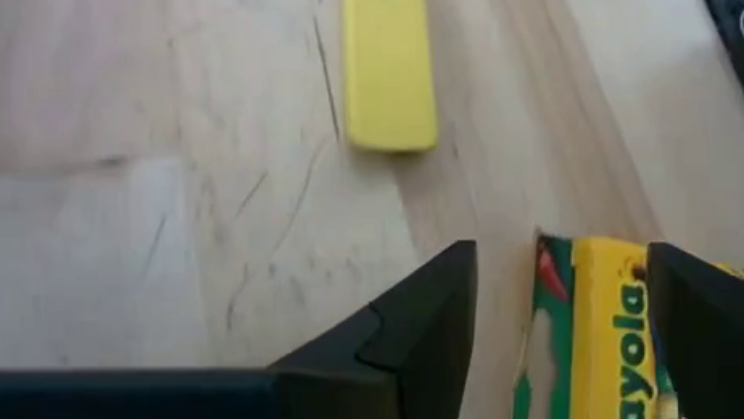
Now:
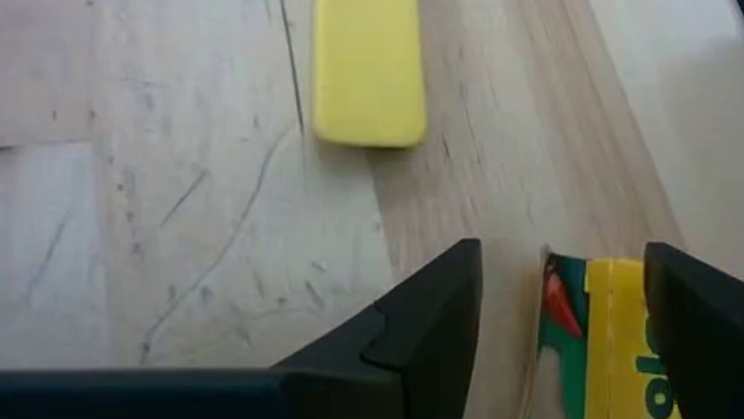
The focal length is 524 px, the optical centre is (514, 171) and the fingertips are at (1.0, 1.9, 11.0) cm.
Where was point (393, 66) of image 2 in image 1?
[409, 85]
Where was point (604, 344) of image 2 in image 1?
[587, 307]
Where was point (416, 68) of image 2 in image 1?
[428, 85]
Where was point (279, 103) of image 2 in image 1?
[319, 118]
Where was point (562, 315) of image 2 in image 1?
[552, 284]
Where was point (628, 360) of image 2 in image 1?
[607, 319]
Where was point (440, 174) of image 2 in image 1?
[450, 171]
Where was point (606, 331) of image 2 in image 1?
[589, 297]
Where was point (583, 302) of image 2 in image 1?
[570, 274]
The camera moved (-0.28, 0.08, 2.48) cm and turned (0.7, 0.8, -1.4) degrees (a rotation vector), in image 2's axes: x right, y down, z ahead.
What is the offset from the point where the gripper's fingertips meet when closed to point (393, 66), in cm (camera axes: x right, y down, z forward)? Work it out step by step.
Same point in image 1: (409, 85)
Lens distortion: small
Without the rotation = (409, 85) rotated by (-0.7, -0.8, 1.4) degrees = (404, 89)
Disparity in y = 89 - 66 = 23 px
Pixels from centre = 89 - 171 = -82 px
Depth = (focal length * move down - pixels from centre * move ahead) / disparity = (524 * 0.08 - (-82) * 2.48) / 23 = (41.92 - (-203.36)) / 23 = 245.28 / 23 = 10.7 cm
Right of the camera = (x - centre x) * depth / focal length = (393 - 514) * 10.7 / 524 = -2.5 cm
Down from the camera = (y - centre y) * depth / focal length = (66 - 171) * 10.7 / 524 = -2.1 cm
From the fingertips = (right, down, depth) - fingertips = (-2.5, -2.1, 10.7) - (1.0, 1.9, 11.0) = (-3.5, -4.0, -0.3) cm
Would closing now pinch that exact spot? no
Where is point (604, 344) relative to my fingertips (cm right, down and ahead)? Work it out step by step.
Same point in image 1: (587, 307)
Lens distortion: small
Without the rotation = (587, 307) rotated by (-0.7, -0.8, 1.4) degrees = (576, 315)
Disparity in y = 315 - 344 = -29 px
Pixels from centre = 315 - 171 = 144 px
Depth = (focal length * move down - pixels from centre * move ahead) / disparity = (524 * 0.08 - 144 * 2.48) / (-29) = (41.92 - 357.12) / (-29) = -315.2 / (-29) = 10.9 cm
Right of the camera = (x - centre x) * depth / focal length = (604 - 514) * 10.9 / 524 = 1.9 cm
Down from the camera = (y - centre y) * depth / focal length = (344 - 171) * 10.9 / 524 = 3.6 cm
From the fingertips = (right, down, depth) - fingertips = (1.9, 3.6, 10.9) - (1.0, 1.9, 11.0) = (0.9, 1.7, -0.1) cm
Would closing now pinch that exact spot? maybe
